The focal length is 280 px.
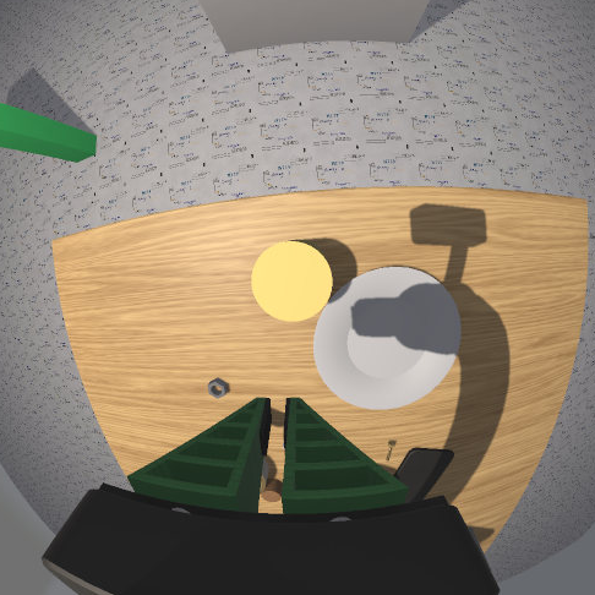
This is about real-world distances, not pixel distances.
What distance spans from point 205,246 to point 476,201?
28.0 centimetres

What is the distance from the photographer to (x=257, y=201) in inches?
10.00

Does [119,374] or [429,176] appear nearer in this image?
[119,374]

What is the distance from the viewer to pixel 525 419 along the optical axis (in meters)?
0.290

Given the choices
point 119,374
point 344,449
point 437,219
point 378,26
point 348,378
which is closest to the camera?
point 344,449

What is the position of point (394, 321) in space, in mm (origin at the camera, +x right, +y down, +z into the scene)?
(95, 24, 266)

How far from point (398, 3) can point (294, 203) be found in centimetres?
104.4

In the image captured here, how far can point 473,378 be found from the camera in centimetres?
27.9

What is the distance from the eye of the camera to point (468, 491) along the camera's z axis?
1.065ft

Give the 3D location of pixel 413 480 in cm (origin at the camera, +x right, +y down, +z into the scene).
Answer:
(15.5, 25.2, 30.9)

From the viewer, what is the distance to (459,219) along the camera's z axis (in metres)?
0.243

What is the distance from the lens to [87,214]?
1.070 m

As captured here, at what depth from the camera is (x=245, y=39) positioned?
0.786m

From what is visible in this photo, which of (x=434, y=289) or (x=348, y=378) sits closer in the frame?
(x=434, y=289)

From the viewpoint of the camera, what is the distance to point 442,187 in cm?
23.8

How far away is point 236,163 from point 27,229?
139.6cm

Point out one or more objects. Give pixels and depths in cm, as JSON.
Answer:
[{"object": "phone", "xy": [422, 470], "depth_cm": 30.4}, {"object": "nut", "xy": [214, 391], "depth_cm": 29.7}, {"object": "cylinder", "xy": [291, 280], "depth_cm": 19.8}, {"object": "plate", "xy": [387, 338], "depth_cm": 27.1}]

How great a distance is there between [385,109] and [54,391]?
2.449m
